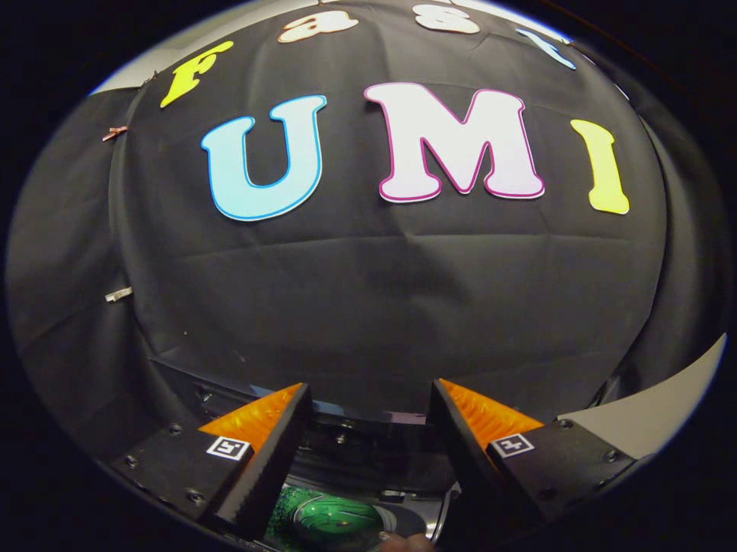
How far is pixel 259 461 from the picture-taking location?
0.059m

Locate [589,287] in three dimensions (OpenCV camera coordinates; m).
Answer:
(0.534, 0.025, 0.431)

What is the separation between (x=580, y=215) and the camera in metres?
0.395

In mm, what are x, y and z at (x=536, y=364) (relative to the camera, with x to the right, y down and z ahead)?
(430, 256, 501)

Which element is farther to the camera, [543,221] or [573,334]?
[573,334]

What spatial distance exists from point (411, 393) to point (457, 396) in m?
0.520

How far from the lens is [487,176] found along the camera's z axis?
408mm

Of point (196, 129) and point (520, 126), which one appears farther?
point (196, 129)

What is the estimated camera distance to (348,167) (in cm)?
43.5

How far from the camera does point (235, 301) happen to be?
0.544 m

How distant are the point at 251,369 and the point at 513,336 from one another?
0.682 m

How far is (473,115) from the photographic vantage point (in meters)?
0.371

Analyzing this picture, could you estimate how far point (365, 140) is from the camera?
416 mm

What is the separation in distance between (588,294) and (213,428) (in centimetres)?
70.5

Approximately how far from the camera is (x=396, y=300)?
496 mm

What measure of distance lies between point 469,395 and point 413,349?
16.73 inches

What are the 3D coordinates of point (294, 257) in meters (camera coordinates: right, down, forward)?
(-0.151, -0.045, 0.496)

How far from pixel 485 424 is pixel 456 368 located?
1.631 ft

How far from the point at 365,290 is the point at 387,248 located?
0.107 metres

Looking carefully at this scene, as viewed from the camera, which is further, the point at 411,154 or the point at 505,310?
the point at 505,310

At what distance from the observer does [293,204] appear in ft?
1.529
